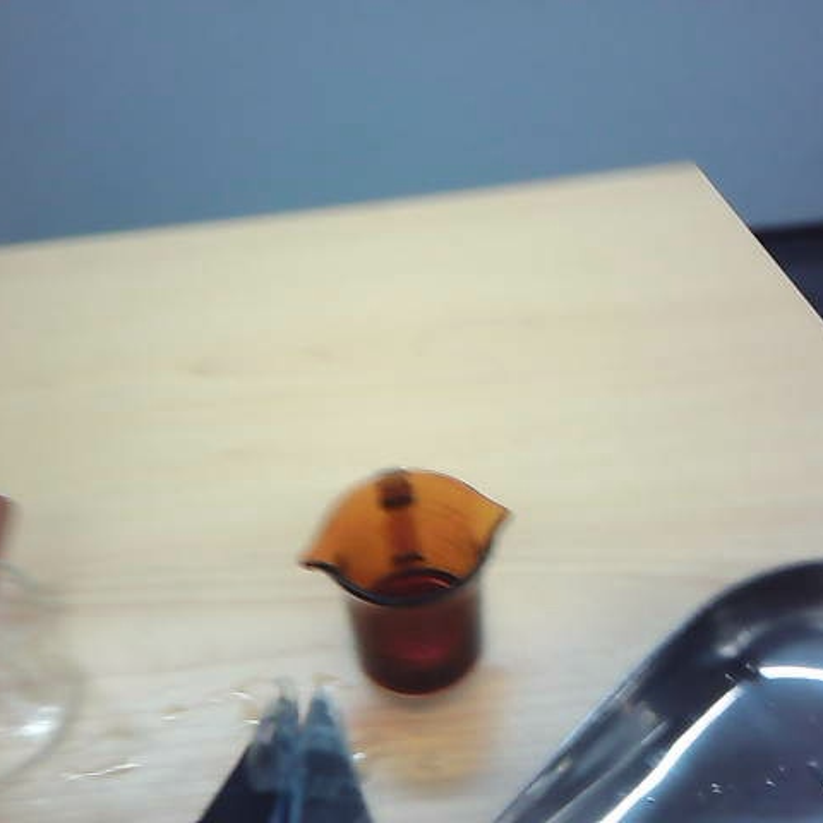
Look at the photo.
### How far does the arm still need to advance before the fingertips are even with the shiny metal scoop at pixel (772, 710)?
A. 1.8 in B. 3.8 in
B.

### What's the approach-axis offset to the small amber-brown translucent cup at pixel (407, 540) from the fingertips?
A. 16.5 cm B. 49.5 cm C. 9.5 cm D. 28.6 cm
A.

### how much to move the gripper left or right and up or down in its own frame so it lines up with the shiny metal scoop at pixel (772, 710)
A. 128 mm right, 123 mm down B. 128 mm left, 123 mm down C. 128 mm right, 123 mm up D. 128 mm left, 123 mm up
A.

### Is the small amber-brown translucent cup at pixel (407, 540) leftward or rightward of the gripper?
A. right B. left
A.

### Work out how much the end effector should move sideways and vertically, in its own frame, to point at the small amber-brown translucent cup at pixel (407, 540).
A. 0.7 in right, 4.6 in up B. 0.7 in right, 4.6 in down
B.

